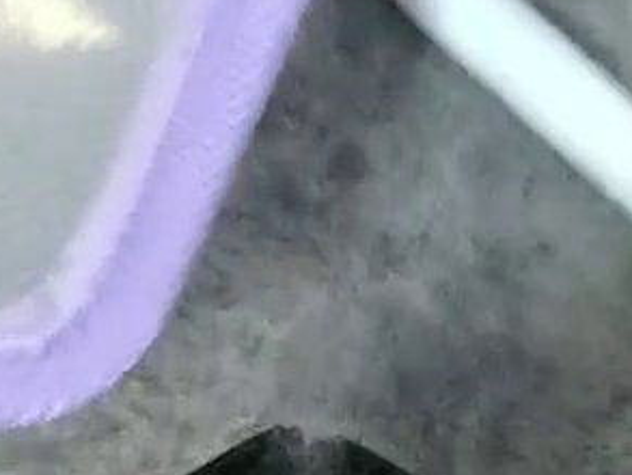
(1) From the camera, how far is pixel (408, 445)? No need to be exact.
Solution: 144 mm
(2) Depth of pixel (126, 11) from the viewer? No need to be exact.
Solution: 153 mm
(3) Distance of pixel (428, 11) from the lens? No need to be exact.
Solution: 145 mm
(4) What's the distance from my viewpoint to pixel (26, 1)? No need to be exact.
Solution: 154 mm
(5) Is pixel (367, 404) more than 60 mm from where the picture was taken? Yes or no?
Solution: Yes
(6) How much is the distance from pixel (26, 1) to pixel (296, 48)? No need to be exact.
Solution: 41 mm
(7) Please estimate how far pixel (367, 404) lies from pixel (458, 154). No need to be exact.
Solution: 40 mm
